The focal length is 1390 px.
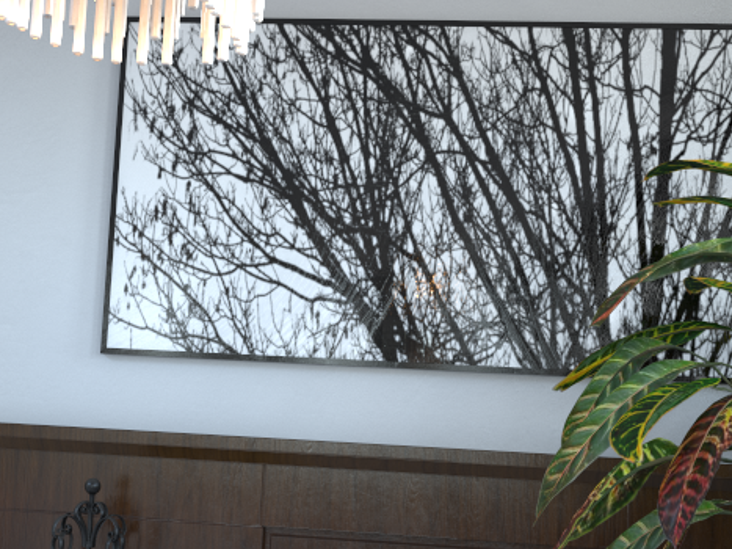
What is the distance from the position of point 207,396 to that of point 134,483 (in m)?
0.41

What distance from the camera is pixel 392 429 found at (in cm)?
500

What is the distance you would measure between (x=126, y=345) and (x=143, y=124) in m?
0.83

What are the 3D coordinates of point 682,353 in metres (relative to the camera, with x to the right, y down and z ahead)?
(1.10, 0.27, 4.91)

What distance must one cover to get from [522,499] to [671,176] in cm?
125

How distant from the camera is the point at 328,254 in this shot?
5049 mm

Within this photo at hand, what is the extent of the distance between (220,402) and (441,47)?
1.53m

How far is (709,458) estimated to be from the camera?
11.1ft

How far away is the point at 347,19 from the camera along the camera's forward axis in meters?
5.14

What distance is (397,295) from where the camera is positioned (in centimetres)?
501

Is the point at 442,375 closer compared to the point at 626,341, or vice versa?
the point at 626,341

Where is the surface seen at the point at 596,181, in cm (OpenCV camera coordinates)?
(82, -33, 500)

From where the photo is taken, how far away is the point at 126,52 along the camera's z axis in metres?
5.20

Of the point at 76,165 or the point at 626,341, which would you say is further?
the point at 76,165

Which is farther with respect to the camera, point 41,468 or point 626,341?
point 41,468

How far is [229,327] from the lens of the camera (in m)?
5.05

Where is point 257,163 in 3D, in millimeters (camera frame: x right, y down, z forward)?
(-400, -408, 5109)

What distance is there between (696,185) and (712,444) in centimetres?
174

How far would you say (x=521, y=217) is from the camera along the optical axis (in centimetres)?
500

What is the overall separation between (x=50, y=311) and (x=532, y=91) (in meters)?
1.95

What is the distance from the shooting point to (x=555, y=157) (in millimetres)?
5019
